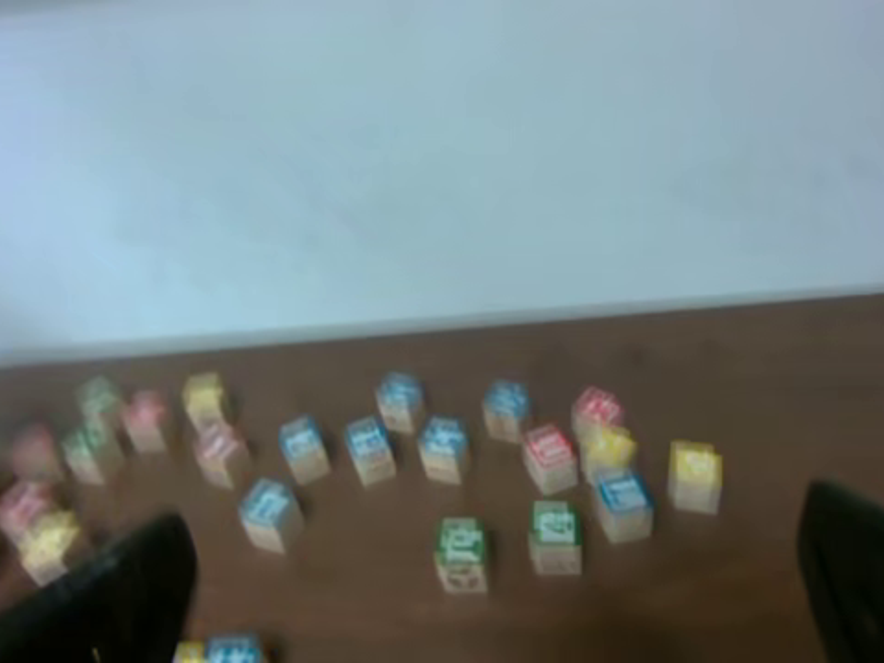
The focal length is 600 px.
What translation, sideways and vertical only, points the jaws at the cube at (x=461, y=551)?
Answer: Just 1.3 cm to the left and 22.3 cm down.
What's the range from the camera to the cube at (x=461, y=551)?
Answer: I'd estimate 39.0 cm.
